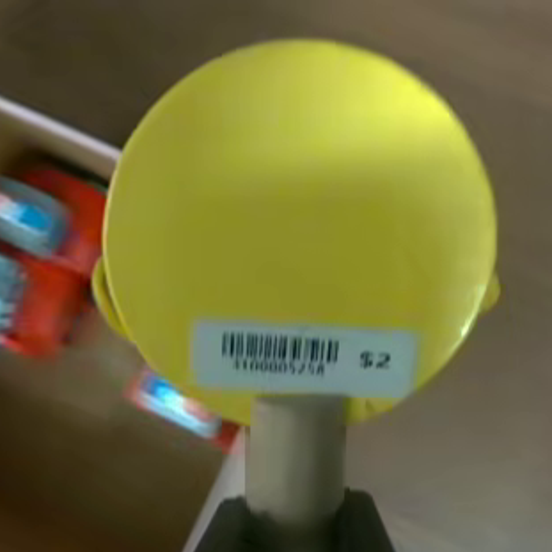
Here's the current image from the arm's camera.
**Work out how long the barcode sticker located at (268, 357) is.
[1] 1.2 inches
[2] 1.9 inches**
1

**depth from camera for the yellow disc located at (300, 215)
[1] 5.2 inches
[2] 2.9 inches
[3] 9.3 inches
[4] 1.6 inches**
2

